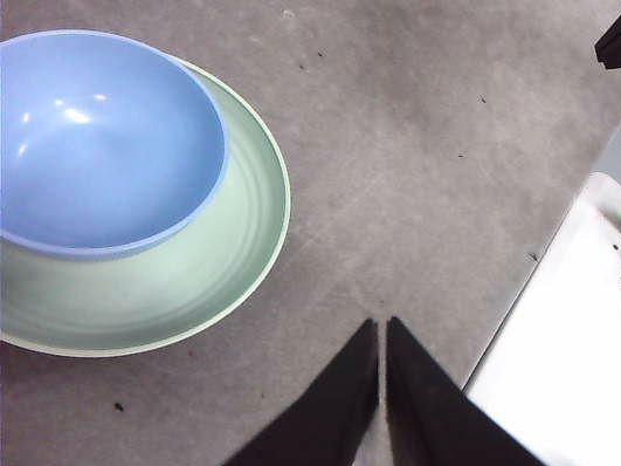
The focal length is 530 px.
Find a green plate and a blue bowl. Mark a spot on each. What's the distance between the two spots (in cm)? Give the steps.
Green plate: at (152, 299), depth ≈ 28.9 cm
Blue bowl: at (115, 142), depth ≈ 30.0 cm
Difference in the image plane ≈ 9.0 cm
Depth difference = 30.0 − 28.9 = 1.1 cm
Distance = √(difference in the image plane² + depth difference²) = √(9.0² + 1.1²) = 9.1 cm
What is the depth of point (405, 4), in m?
0.528
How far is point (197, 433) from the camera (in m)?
0.285
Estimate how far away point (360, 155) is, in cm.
41.8
